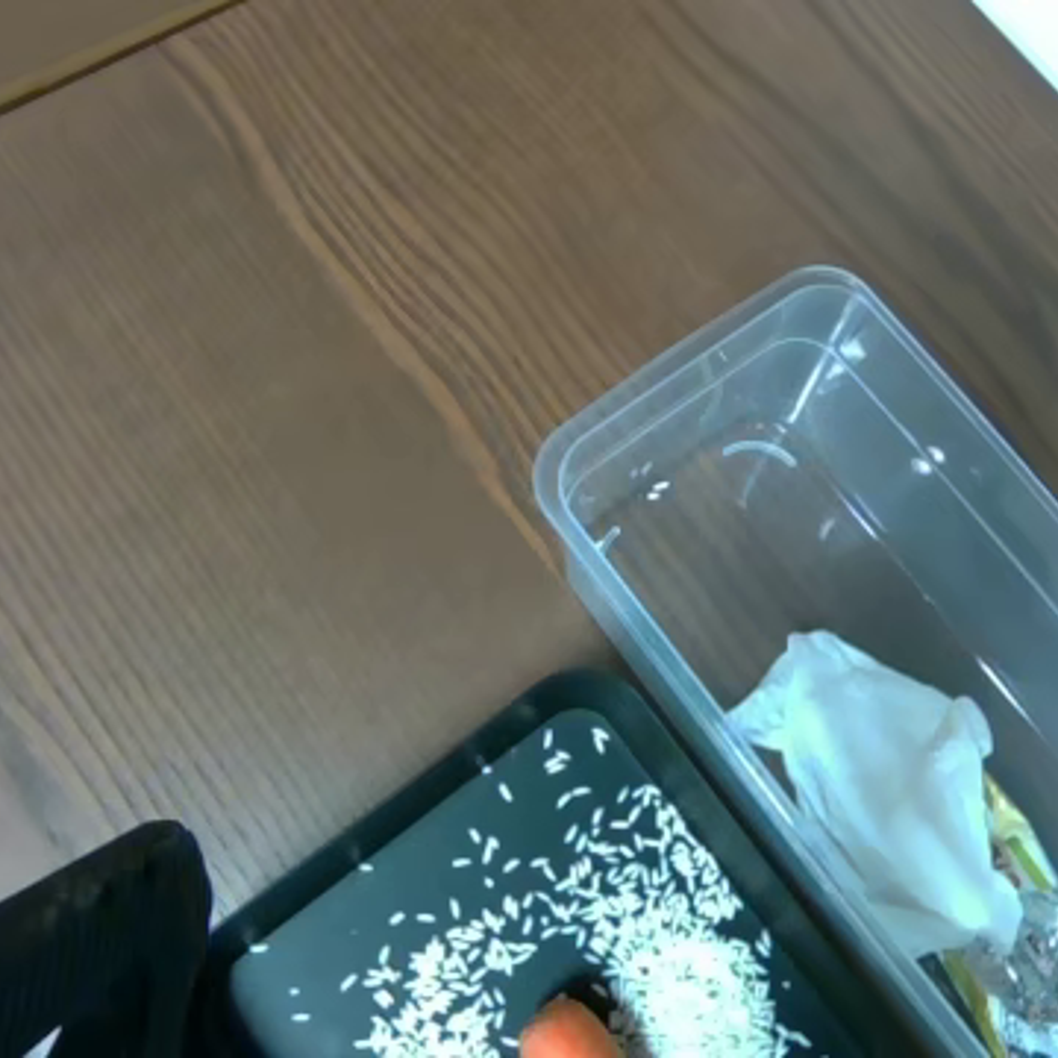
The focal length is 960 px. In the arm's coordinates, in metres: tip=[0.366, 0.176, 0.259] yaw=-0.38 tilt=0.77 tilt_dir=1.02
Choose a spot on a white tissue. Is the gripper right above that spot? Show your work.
White tissue: pixel (883, 745)
Where the gripper would land: (532, 832)
Gap right in the image ≈ 0.128 m
Gap up in the image ≈ 0.033 m
Image right, in the arm's axes = (cos(yaw), sin(yaw)) = (cos(-0.38), sin(-0.38)) = (0.929, -0.371)
Image up, in the arm's axes = (-sin(yaw), cos(yaw)) = (0.371, 0.929)
Move = gap right × image right + gap up × image up = 0.128 × (0.929, -0.371) + 0.033 × (0.371, 0.929) = (0.131, -0.017) m
Goal = tip + move = (0.366, 0.176) + (0.131, -0.017) = (0.497, 0.159) m
Length of the move = √(0.131² + (-0.017)²) = 0.132 m
Lined up (within 0.02 m)? 0.132 ≥ 0.02, so no
